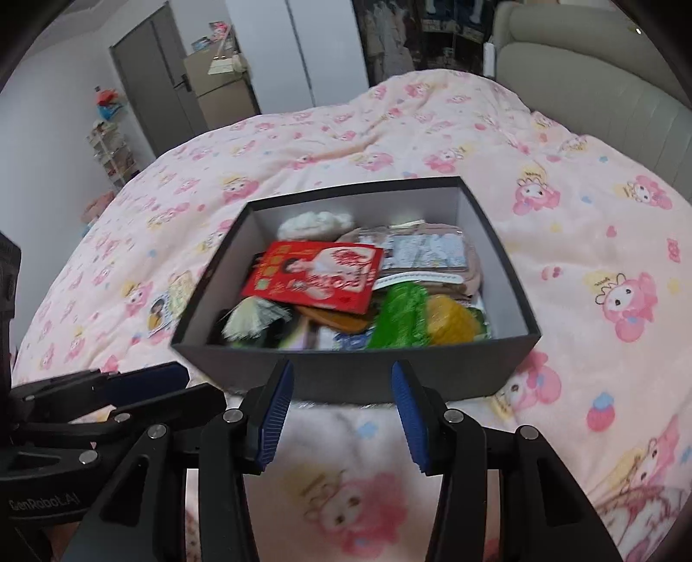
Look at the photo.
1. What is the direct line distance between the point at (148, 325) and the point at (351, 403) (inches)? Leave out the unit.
14.3
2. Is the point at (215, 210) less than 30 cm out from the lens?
No
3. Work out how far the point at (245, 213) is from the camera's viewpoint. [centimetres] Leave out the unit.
34.4
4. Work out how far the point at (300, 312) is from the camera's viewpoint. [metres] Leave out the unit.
0.276
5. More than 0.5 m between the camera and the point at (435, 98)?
Yes
